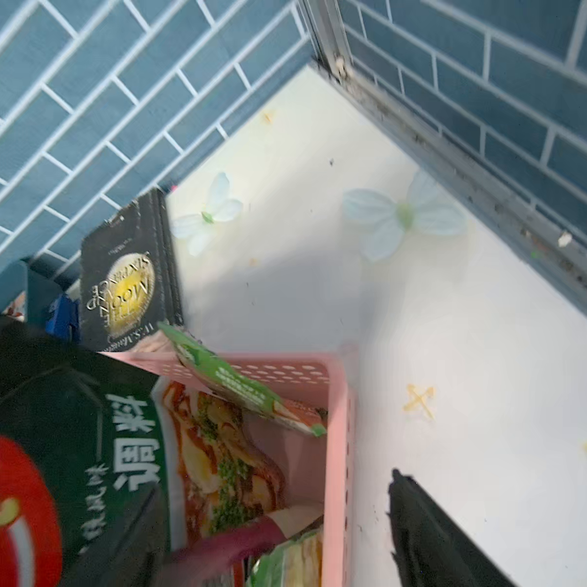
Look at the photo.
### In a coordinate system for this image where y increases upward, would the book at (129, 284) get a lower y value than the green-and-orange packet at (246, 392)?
No

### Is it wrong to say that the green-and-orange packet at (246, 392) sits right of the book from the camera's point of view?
No

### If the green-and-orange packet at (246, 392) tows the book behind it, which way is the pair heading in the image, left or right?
Right

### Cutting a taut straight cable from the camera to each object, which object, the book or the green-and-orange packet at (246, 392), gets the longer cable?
The book

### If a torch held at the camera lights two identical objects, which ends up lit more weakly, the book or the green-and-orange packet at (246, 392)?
The book

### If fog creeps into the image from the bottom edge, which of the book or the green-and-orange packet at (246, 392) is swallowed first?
The green-and-orange packet

